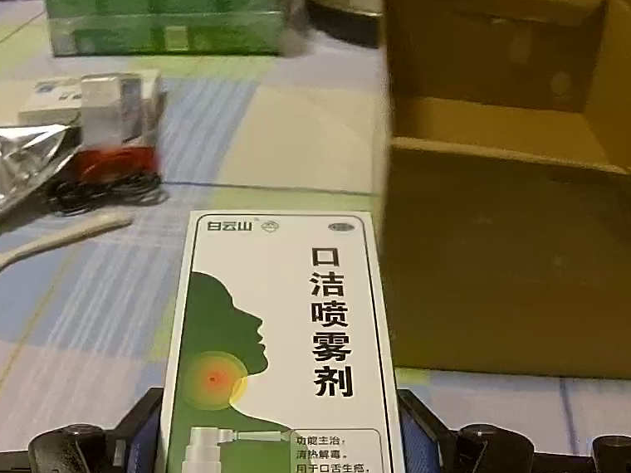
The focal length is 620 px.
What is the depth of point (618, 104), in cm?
45.5
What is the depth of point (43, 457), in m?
0.09
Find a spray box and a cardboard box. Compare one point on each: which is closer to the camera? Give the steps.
Spray box: pixel (282, 464), depth ≈ 11.6 cm
Cardboard box: pixel (587, 213), depth ≈ 23.8 cm
Comparison: 11.6 < 23.8
Answer: spray box
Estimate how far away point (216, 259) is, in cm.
15.5
